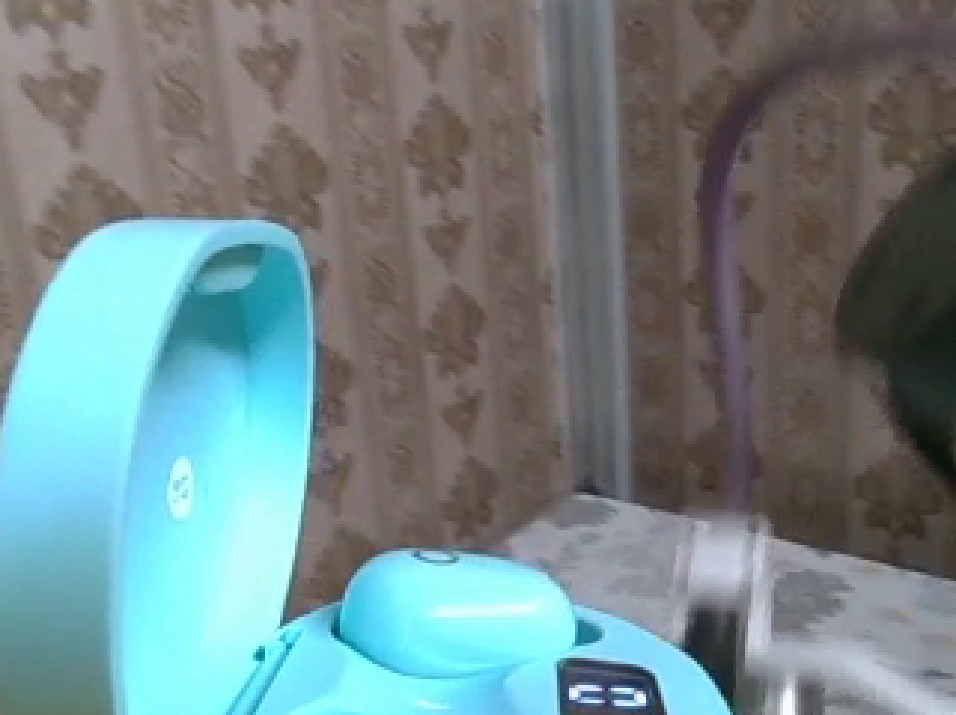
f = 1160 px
> Which is it in the photo: is the earbud to the left or to the right of the lid?
A) left
B) right
B
> Picture-wise, does getting the lid to the earbud require moving it down or up?
A) down
B) up
A
